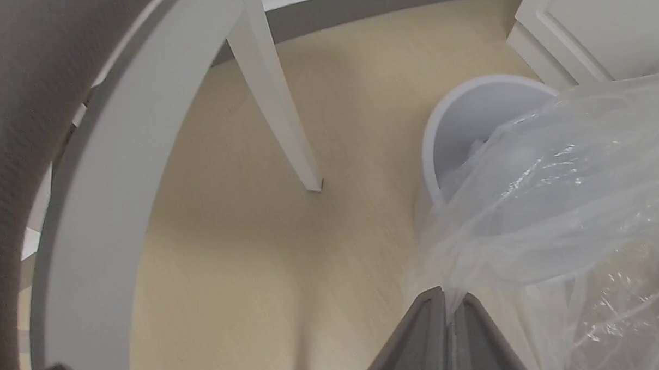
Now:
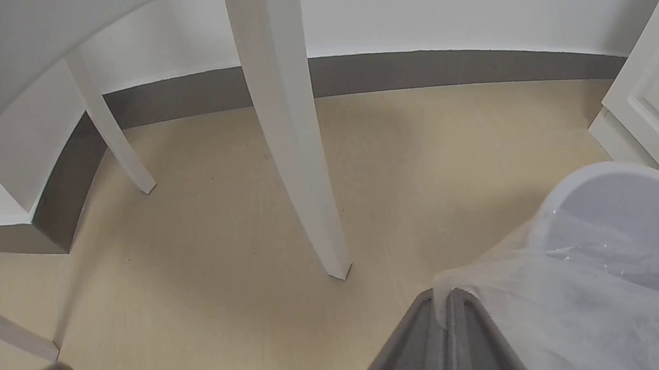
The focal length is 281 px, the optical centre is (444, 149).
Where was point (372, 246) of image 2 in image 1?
[336, 162]
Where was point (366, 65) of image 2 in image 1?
[299, 11]
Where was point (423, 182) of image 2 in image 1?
[366, 104]
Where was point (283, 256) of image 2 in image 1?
[270, 186]
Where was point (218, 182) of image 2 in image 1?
[197, 144]
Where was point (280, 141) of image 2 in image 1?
[267, 100]
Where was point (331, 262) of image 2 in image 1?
[309, 180]
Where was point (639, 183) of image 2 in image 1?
[512, 89]
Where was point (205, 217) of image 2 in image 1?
[197, 175]
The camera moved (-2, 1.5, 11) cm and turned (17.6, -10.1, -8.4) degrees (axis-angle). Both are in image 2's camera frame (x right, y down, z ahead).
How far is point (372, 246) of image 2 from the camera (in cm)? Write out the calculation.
Match in image 1: (336, 162)
Lens distortion: small
Corrected for the turn = (336, 162) rotated by (-17.6, 10.1, 8.4) degrees = (379, 237)
Parallax in y = 237 − 246 = -9 px, too small to triangulate
Estimated depth ≈ 36.4 cm
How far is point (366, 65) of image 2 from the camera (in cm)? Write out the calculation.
Match in image 1: (299, 11)
Lens distortion: too large to triangulate
Estimated depth ≈ 53.7 cm
